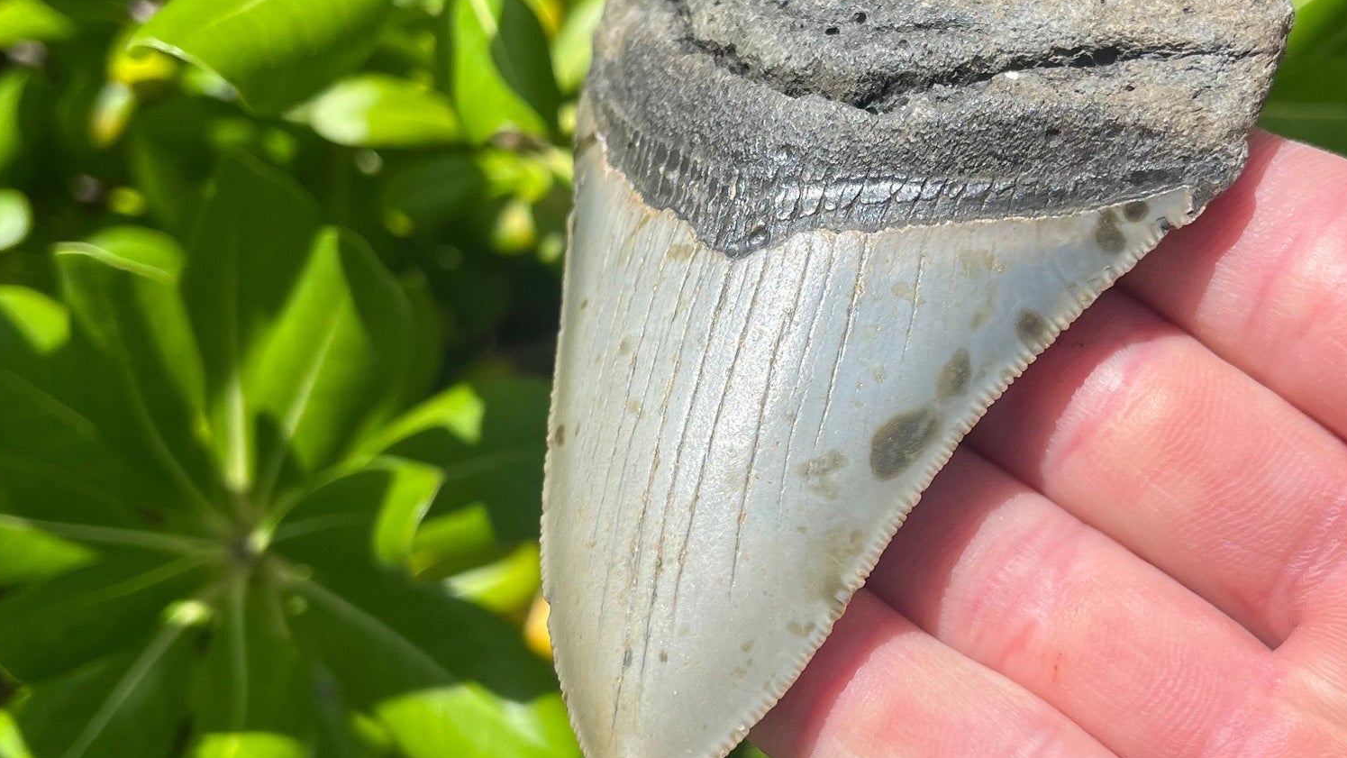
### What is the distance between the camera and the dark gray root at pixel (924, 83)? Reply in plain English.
The dark gray root at pixel (924, 83) is at a depth of 0.187m.

